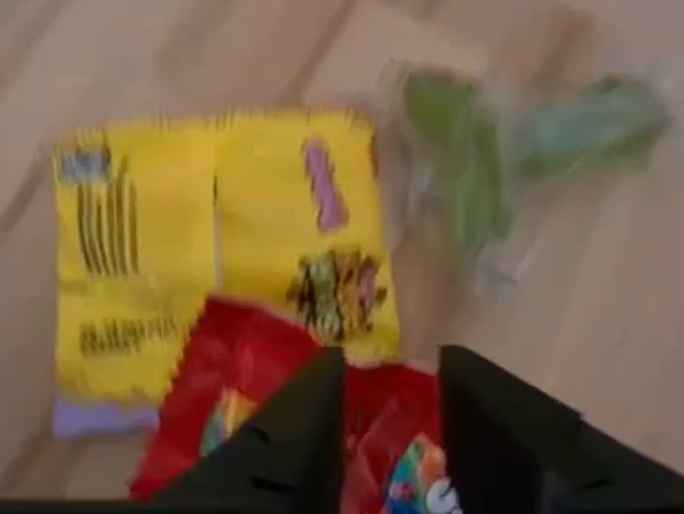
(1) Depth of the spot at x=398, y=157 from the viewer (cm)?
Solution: 15.7 centimeters
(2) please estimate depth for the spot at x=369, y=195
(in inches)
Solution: 5.8 inches
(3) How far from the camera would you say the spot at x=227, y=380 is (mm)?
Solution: 124 millimeters
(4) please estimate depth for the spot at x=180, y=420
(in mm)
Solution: 122 millimeters
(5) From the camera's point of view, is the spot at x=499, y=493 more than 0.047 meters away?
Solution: yes
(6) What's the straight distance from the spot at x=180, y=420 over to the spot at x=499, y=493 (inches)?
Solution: 2.8 inches
